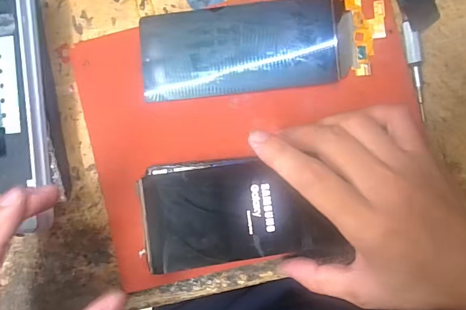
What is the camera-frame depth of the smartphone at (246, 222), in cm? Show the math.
Edges: (148, 264), (353, 249)
Real size across the line of sight ≈ 14.6 cm
Size in the image = √((353 − 148)² + (264 − 249)²) = 206 px
Focal length ≈ 370 px
Depth = focal length × real size / size in the image = 370 × 14.6 / 206 = 26.2 cm
